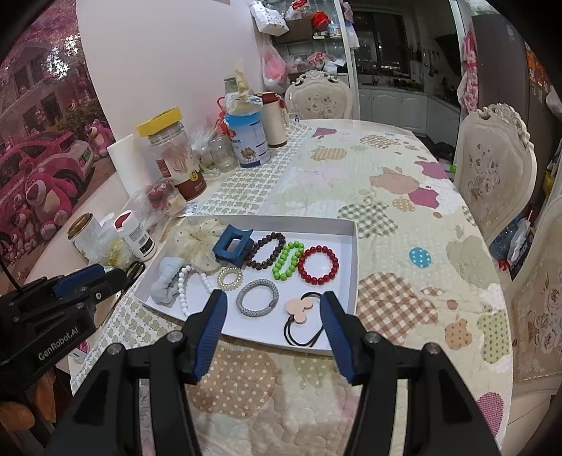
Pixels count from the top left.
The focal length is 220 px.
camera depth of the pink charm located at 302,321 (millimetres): 252
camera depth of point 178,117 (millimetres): 432
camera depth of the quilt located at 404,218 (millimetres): 347
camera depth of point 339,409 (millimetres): 170
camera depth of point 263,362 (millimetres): 231
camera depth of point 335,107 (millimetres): 1254
